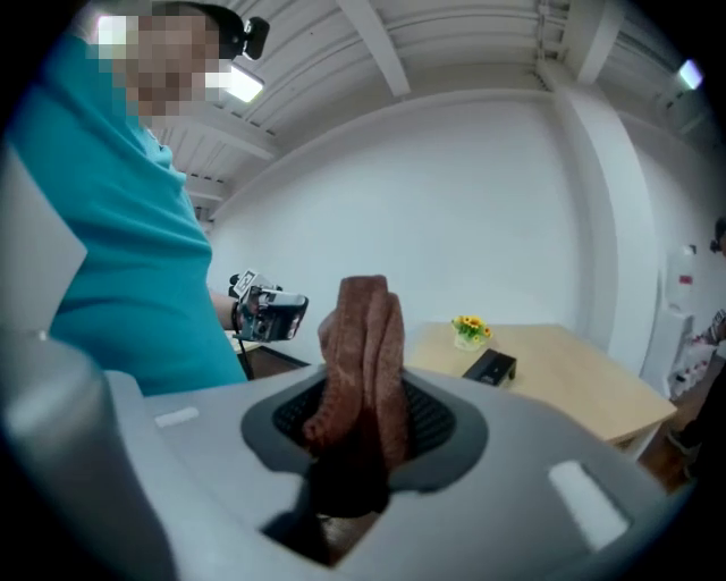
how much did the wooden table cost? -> Can't tell from a photo.
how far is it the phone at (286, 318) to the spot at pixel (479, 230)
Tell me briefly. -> Straight line: 1.26 meters.
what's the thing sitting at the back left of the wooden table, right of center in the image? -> It's a small bunch of yellow flowers in a light-colored pot or wrap.
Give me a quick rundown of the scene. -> Fisheye view inside a white-walled room with exposed ceiling beams. A gray device with a dark opening fills the foreground, with brown fabric at the opening, and a person in a teal shirt stands on the left with a device at their hand. Behind it are a light wood table with a few items on it and part of another person at the far right edge.
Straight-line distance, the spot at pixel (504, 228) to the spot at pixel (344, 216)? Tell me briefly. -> Approximately 1.26 meters.
